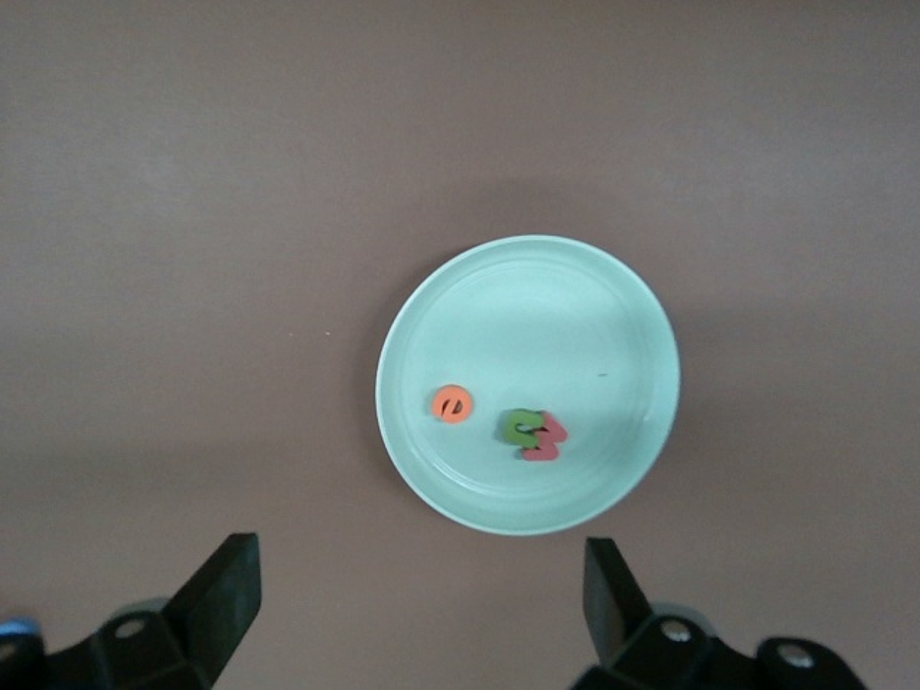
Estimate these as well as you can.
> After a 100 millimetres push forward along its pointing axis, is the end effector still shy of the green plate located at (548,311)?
yes
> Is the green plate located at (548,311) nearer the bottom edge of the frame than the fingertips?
no
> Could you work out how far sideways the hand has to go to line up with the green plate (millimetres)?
right: 69 millimetres
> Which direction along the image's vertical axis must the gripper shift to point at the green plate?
up
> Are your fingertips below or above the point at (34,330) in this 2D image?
below
